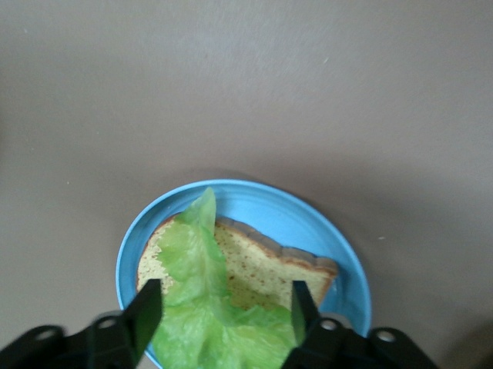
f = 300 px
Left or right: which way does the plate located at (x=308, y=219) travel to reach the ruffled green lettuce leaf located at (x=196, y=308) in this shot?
left

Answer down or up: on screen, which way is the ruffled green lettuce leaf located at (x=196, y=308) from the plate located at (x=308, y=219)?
down

